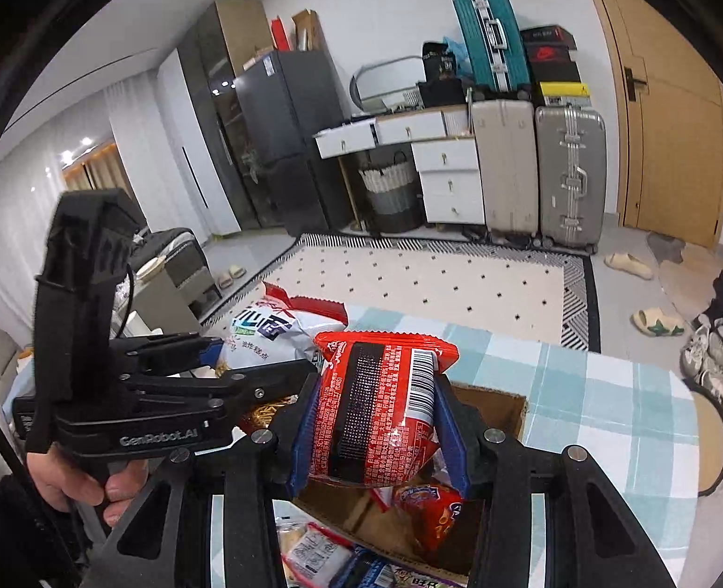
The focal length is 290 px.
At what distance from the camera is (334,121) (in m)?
1.93

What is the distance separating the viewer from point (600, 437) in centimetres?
20.6

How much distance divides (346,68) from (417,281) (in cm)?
176.4

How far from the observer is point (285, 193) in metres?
2.21

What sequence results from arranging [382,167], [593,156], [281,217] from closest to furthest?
[593,156]
[382,167]
[281,217]

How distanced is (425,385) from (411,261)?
1.49 m

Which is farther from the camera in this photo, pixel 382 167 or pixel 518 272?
pixel 382 167

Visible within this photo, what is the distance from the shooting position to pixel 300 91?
5.327 feet

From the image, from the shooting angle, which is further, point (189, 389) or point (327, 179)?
point (327, 179)

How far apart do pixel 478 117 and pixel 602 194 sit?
72.8 centimetres

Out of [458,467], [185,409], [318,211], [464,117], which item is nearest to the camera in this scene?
[458,467]

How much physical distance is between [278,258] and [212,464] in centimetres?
218.3

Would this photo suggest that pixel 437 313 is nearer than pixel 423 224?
Yes

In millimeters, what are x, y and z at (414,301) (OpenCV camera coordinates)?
(236, 31, 1269)

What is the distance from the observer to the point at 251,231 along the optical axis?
120.07 inches

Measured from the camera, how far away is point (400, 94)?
160.9 cm

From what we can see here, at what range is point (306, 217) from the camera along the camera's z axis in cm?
223.4

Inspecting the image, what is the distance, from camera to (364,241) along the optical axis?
1.95 metres

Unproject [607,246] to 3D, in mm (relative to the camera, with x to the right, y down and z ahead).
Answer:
(1396, -302, 1173)

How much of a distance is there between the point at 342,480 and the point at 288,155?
2.21m

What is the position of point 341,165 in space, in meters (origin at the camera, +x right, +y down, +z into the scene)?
(-0.146, -0.888, 1.848)

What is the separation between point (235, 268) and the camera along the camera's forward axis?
2132 millimetres

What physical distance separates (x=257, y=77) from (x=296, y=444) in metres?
2.32
